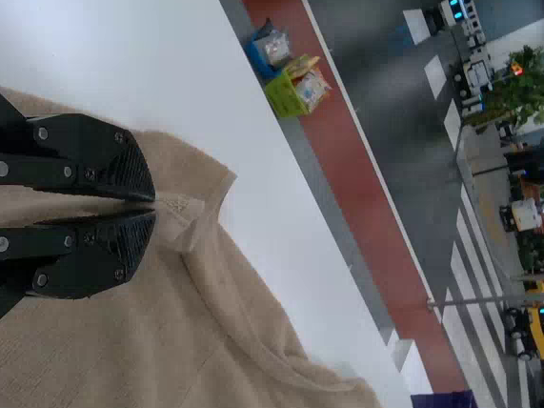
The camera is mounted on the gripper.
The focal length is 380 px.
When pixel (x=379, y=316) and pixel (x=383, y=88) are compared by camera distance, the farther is pixel (x=383, y=88).
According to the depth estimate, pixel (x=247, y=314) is 0.36 m from the camera.
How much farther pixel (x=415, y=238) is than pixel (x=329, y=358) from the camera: 2.99 m.
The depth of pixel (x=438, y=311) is 3.49 m.
